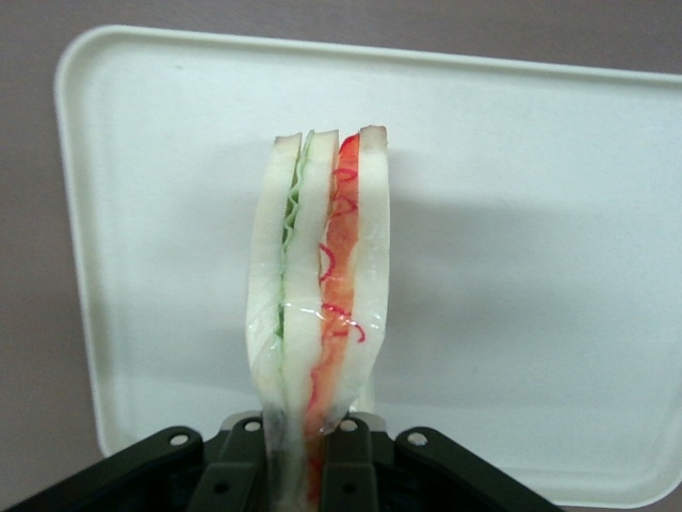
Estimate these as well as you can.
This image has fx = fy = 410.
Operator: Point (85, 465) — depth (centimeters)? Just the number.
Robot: 27.8
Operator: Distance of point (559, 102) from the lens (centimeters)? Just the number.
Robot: 20.8
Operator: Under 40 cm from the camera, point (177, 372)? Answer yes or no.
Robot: yes
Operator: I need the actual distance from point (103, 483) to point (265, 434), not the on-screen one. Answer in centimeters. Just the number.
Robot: 3.9
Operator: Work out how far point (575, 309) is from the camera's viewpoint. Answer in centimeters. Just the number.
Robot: 24.2
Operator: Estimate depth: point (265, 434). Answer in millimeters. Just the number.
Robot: 113
